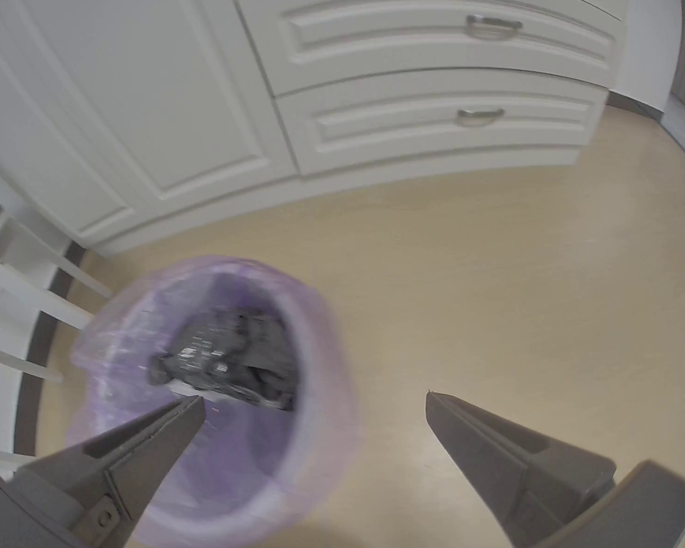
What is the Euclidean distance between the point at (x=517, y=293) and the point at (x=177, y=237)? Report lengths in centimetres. ~83.8 centimetres
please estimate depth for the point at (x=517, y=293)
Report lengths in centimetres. ~39.5 centimetres
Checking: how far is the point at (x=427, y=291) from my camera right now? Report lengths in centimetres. ~42.3 centimetres
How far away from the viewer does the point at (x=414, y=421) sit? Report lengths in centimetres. ~32.0 centimetres
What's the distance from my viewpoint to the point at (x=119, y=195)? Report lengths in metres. ~0.436 metres
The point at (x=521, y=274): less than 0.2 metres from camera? No
